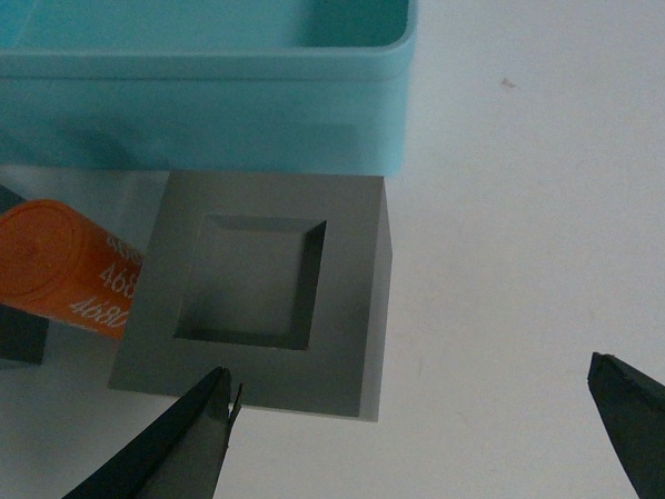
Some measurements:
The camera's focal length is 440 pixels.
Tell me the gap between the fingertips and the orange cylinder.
about 144 millimeters
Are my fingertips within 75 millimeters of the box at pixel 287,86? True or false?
false
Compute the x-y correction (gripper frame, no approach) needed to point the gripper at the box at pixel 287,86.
37 millimeters left, then 44 millimeters up
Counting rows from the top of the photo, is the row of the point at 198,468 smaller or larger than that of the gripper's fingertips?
larger
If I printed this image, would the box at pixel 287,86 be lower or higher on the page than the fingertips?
higher
